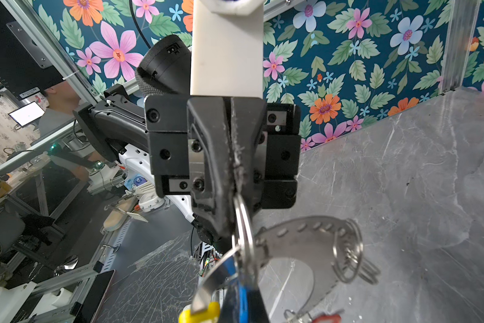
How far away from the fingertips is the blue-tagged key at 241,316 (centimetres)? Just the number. 2.6
